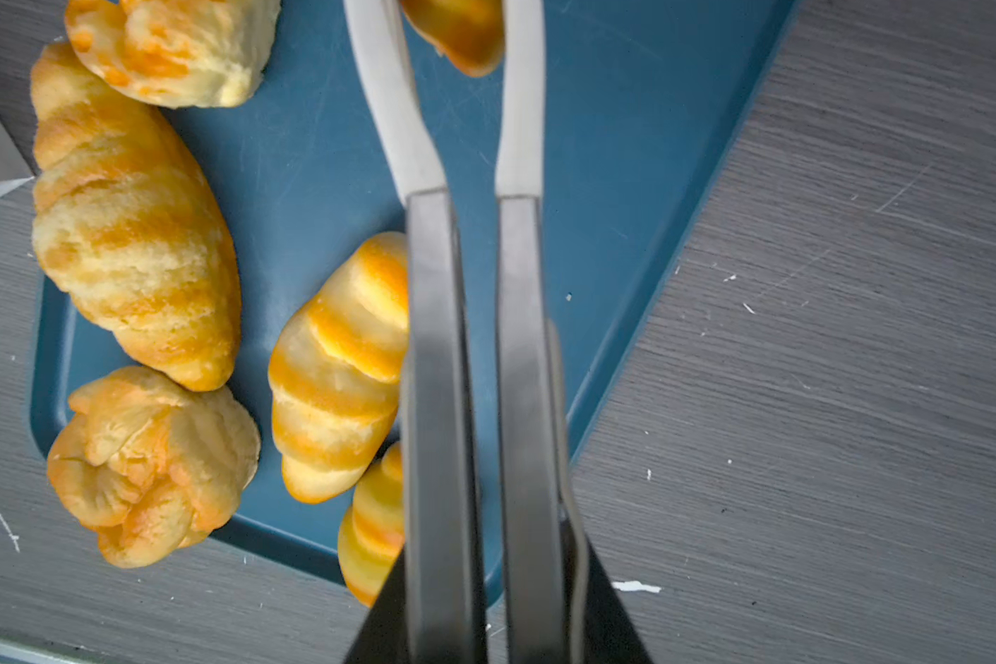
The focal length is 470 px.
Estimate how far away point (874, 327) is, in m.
0.231
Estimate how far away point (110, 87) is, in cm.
18.7
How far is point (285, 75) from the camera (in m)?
0.204
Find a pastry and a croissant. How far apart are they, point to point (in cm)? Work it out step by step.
Pastry: at (154, 456), depth ≈ 20.7 cm
Croissant: at (135, 250), depth ≈ 18.3 cm
Difference in the image plane ≈ 8.4 cm
Depth difference = 20.7 - 18.3 = 2.4 cm
Distance = sqrt(difference in the image plane^2 + depth difference^2) = sqrt(8.4^2 + 2.4^2) = 8.7 cm
